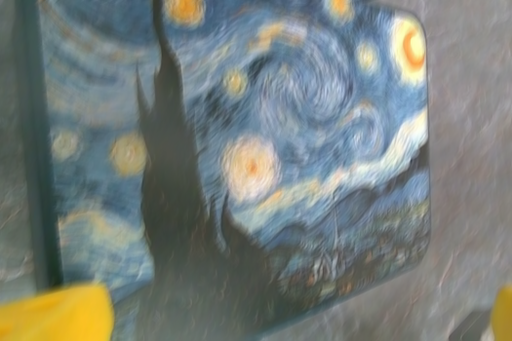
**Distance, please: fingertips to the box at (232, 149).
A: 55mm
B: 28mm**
A

